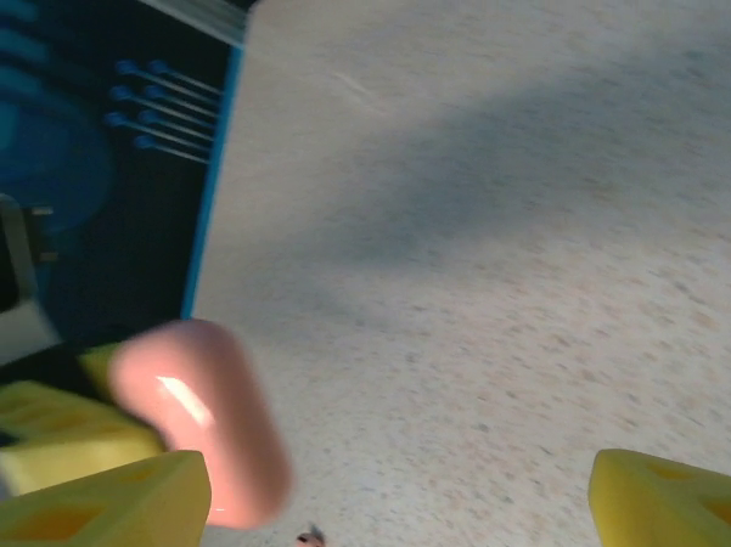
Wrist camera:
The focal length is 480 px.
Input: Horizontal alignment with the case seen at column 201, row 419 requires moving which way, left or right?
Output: Left.
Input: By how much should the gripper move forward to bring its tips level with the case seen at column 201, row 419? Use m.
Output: Approximately 0.023 m.
